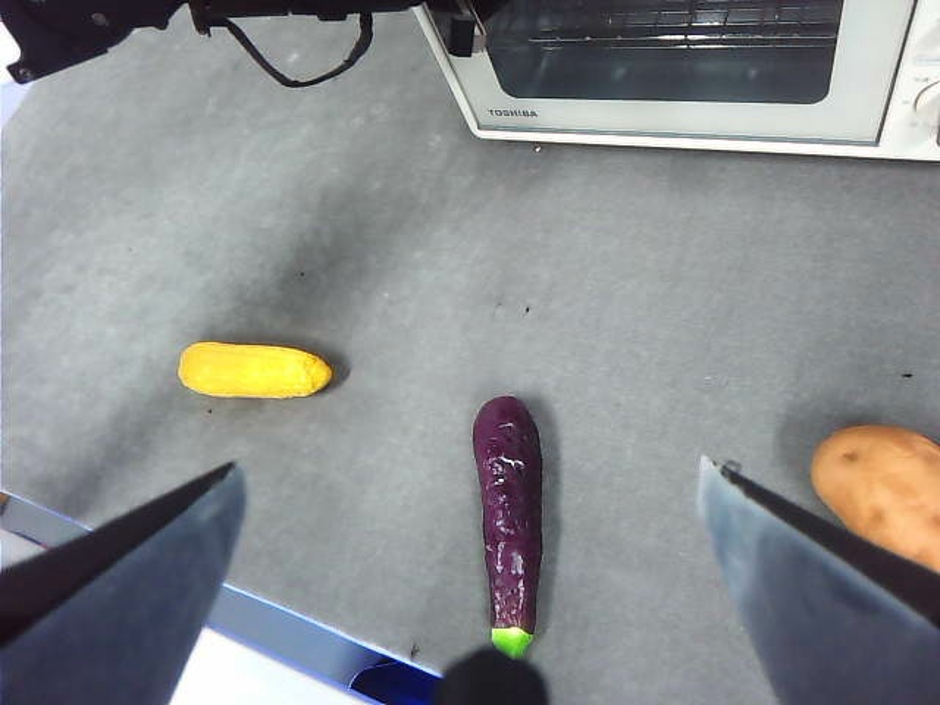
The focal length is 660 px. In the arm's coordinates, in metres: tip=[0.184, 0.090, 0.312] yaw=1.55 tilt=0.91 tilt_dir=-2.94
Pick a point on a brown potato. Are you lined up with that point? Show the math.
Brown potato: at (881, 494)
Where the gripper would land, going straight down: (617, 638)
Gap right in the picture ≈ 0.142 m
Gap up in the picture ≈ 0.057 m
Picture right, in the arm's axes = (cos(yaw), sin(yaw)) = (cos(1.55), sin(1.55)) = (0.021, 1.000)
Picture up, in the arm's axes = (-sin(yaw), cos(yaw)) = (-1.000, 0.021)
Move = gap right × picture right + gap up × picture up = 0.142 × (0.021, 1.000) + 0.057 × (-1.000, 0.021) = (-0.054, 0.143) m
Goal = tip + move = (0.184, 0.090) + (-0.054, 0.143) = (0.130, 0.233) m
Distance to move = √((-0.054)² + 0.143²) = 0.153 m
Lined up (within 0.02 m)? 0.153 ≥ 0.02, so no
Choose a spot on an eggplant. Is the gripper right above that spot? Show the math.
Eggplant: at (510, 492)
Where the gripper would land, going straight down: (617, 638)
Gap right in the picture ≈ -0.055 m
Gap up in the picture ≈ 0.080 m
Picture right, in the arm's axes = (cos(yaw), sin(yaw)) = (cos(1.55), sin(1.55)) = (0.021, 1.000)
Picture up, in the arm's axes = (-sin(yaw), cos(yaw)) = (-1.000, 0.021)
Move = gap right × picture right + gap up × picture up = -0.055 × (0.021, 1.000) + 0.080 × (-1.000, 0.021) = (-0.081, -0.053) m
Goal = tip + move = (0.184, 0.090) + (-0.081, -0.053) = (0.103, 0.037) m
Distance to move = √((-0.081)² + (-0.053)²) = 0.097 m
Lined up (within 0.02 m)? 0.097 ≥ 0.02, so no
